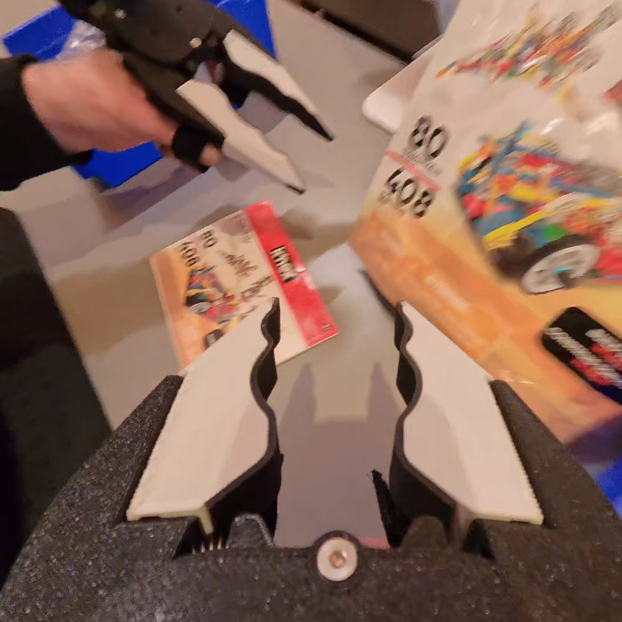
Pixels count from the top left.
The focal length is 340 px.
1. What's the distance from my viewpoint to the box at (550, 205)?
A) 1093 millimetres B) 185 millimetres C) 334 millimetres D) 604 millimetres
B
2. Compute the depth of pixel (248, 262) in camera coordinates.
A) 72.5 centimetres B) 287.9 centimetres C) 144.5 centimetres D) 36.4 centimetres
D
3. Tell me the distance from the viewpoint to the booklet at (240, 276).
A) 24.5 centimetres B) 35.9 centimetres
B
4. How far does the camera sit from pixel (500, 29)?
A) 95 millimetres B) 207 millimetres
B
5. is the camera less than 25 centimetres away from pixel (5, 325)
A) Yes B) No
B
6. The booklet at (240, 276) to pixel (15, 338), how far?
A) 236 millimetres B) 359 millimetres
A
